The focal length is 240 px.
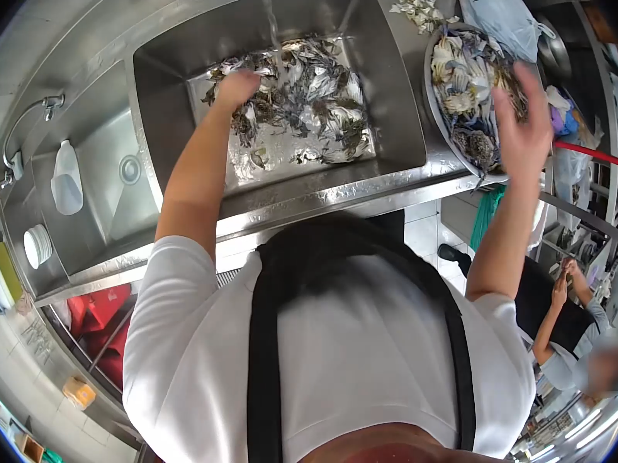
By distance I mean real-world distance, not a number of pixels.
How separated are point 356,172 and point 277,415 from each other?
78.9 cm

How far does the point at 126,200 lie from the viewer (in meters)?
0.713

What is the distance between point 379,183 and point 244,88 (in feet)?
1.163

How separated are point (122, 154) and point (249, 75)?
62.8 cm

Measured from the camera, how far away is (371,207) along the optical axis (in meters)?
0.491

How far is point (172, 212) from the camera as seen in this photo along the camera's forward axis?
0.272 m

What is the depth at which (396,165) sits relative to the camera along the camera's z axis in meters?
0.806

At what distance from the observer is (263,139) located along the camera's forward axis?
30.50 inches

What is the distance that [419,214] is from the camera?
4.665ft

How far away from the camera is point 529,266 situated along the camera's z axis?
72.4cm

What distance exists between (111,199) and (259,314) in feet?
3.023

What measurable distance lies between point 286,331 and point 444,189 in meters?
0.480

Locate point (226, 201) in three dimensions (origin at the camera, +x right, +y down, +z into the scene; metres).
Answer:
(-0.311, -0.113, 0.857)

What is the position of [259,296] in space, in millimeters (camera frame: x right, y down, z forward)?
(-46, 60, 211)

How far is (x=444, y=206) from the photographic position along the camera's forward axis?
53.85 inches

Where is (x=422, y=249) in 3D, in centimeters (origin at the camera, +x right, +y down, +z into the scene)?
(81.1, 12.8, 156.2)

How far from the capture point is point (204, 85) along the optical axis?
26.71 inches
